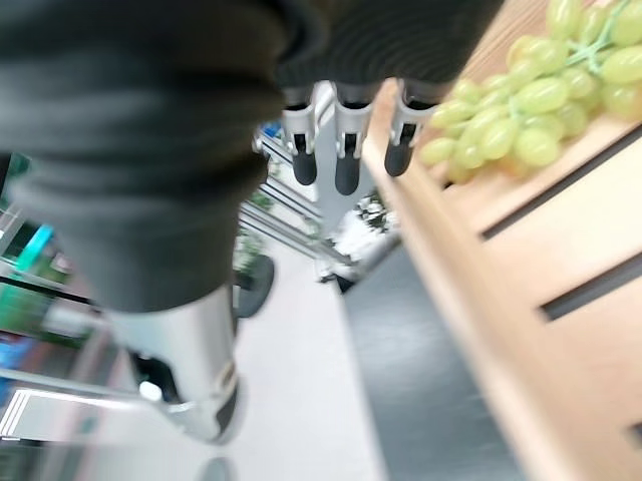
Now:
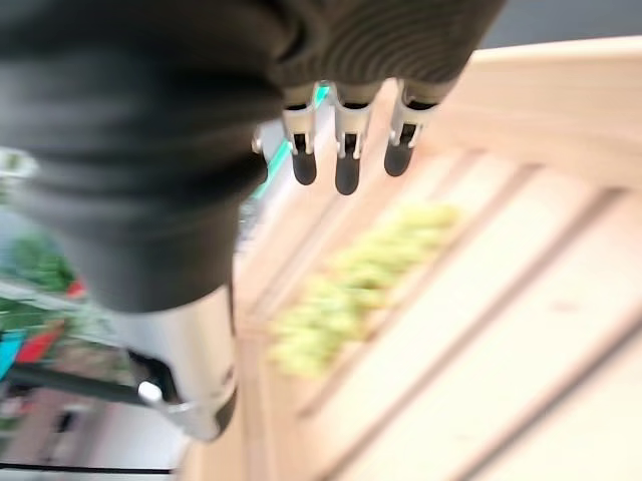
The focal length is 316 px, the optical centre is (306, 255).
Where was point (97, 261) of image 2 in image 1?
on the gripper
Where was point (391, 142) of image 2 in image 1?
on the gripper
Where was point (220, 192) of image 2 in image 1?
on the gripper
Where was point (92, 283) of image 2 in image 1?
on the gripper
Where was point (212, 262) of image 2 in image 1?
on the gripper
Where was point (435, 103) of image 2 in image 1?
on the gripper
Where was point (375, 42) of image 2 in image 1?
on the gripper
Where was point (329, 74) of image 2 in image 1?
on the gripper
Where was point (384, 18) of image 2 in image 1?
on the gripper
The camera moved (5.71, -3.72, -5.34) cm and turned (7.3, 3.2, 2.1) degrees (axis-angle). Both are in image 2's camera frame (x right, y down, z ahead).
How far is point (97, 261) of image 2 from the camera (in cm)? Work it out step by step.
Same point in image 1: it moves with the camera, so can't triangulate
Estimated depth ≈ 6.8 cm
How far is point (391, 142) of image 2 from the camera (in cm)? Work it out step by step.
Same point in image 1: it moves with the camera, so can't triangulate
Estimated depth ≈ 15.8 cm
